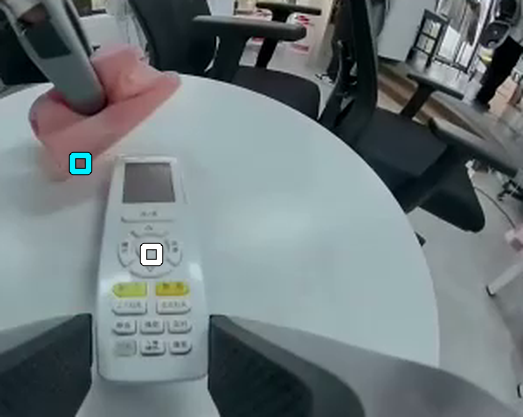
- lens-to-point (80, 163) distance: 0.149 m
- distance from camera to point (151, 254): 0.126 m
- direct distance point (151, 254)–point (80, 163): 0.091 m
